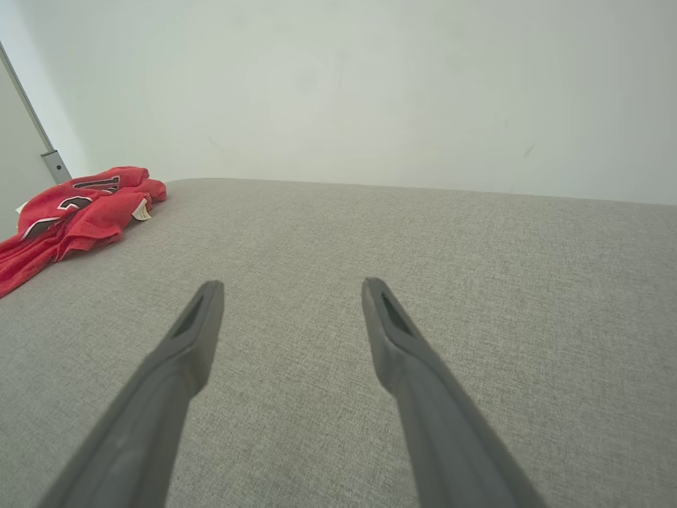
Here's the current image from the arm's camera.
What distance is the spot at x=283, y=70 from the camera at?
(A) 117.4 cm
(B) 59.8 cm
(C) 15.5 cm
(D) 30.4 cm
Answer: B
Which is closest to the camera between the spot at x=63, y=321 and the spot at x=565, y=372?
(A) the spot at x=565, y=372
(B) the spot at x=63, y=321
Answer: A
Say which is more distant from the camera: the spot at x=307, y=395 or the spot at x=212, y=243.
(A) the spot at x=212, y=243
(B) the spot at x=307, y=395
Answer: A
So how far is the spot at x=464, y=334 from the spot at x=307, y=395?
(A) 9.2 cm
(B) 17.8 cm
(C) 4.8 cm
Answer: A
Calculate the distance from the spot at x=283, y=70 to the spot at x=63, y=321.
(A) 51.7 cm
(B) 77.4 cm
(C) 115.9 cm
Answer: A
what depth is the spot at x=40, y=472 at
(A) 15.7 cm
(B) 25.6 cm
Answer: A
Tell me the distance from the viewpoint to the spot at x=464, y=334.
(A) 38.8 cm
(B) 19.4 cm
Answer: B
